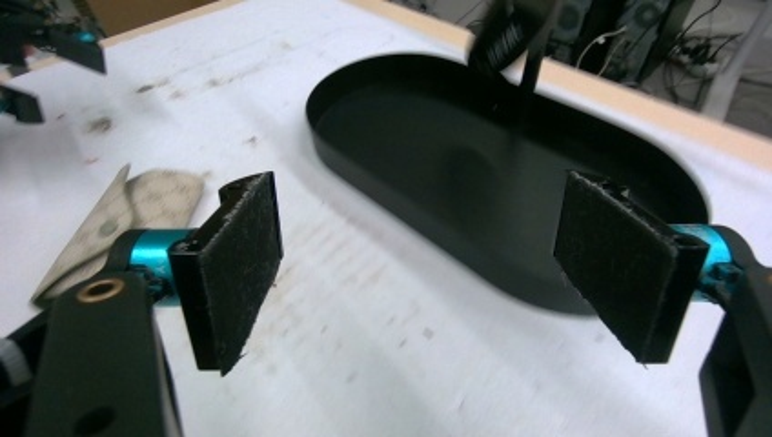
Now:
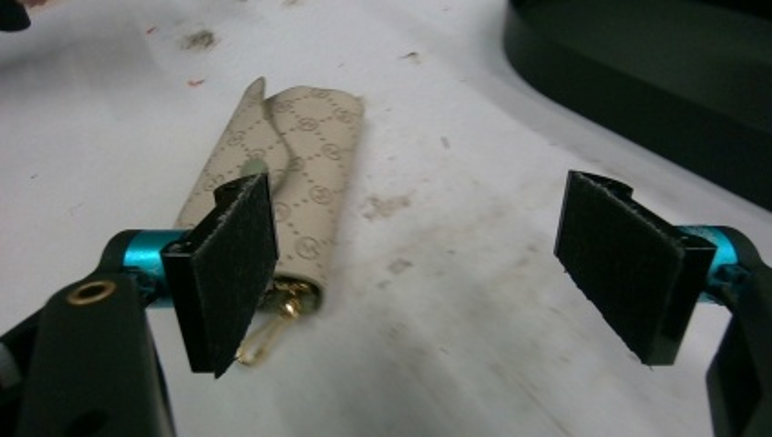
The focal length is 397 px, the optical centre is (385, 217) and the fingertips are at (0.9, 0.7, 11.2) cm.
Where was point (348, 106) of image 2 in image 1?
[187, 183]
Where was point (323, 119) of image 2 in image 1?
[166, 193]
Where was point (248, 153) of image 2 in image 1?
[107, 218]
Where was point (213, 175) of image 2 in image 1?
[84, 232]
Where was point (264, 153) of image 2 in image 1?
[118, 218]
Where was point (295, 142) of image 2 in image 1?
[142, 210]
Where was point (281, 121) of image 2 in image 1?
[135, 195]
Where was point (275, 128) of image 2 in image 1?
[130, 200]
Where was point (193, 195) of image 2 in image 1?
[69, 247]
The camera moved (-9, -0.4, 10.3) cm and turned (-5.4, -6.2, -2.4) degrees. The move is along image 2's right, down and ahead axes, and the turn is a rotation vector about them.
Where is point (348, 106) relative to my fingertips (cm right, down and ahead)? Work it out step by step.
In image 1: (187, 183)
Lens distortion: small
Corrected for the turn = (187, 183) rotated by (5.4, 6.2, 2.4) degrees = (238, 140)
Shift in x = 238 - 348 = -110 px
Pixels from centre = 238 - 385 = -147 px
Depth = (focal length * move right - pixels from centre * move ahead) / shift = (397 * (-9) - (-147) * 10.3) / (-110) = (-3573 - (-1514.1)) / (-110) = -2058.9 / (-110) = 18.7 cm
Right of the camera = (x - centre x) * depth / focal length = (348 - 385) * 18.7 / 397 = -1.7 cm
Down from the camera = (y - centre y) * depth / focal length = (106 - 217) * 18.7 / 397 = -5.2 cm
Offset = (right, down, depth) - fingertips = (-1.7, -5.2, 18.7) - (0.9, 0.7, 11.2) = (-2.6, -5.9, 7.5) cm
Between the fingers? no
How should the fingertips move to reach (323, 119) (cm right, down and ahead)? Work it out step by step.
In image 1: (166, 193)
Lens distortion: small
Corrected for the turn = (166, 193) rotated by (5.4, 6.2, 2.4) degrees = (219, 149)
Shift in x = 219 - 323 = -104 px
Pixels from centre = 219 - 385 = -166 px
Depth = (focal length * move right - pixels from centre * move ahead) / shift = (397 * (-9) - (-166) * 10.3) / (-104) = (-3573 - (-1709.8)) / (-104) = -1863.2 / (-104) = 17.9 cm
Right of the camera = (x - centre x) * depth / focal length = (323 - 385) * 17.9 / 397 = -2.8 cm
Down from the camera = (y - centre y) * depth / focal length = (119 - 217) * 17.9 / 397 = -4.4 cm
Offset = (right, down, depth) - fingertips = (-2.8, -4.4, 17.9) - (0.9, 0.7, 11.2) = (-3.7, -5.1, 6.7) cm
Between the fingers? no
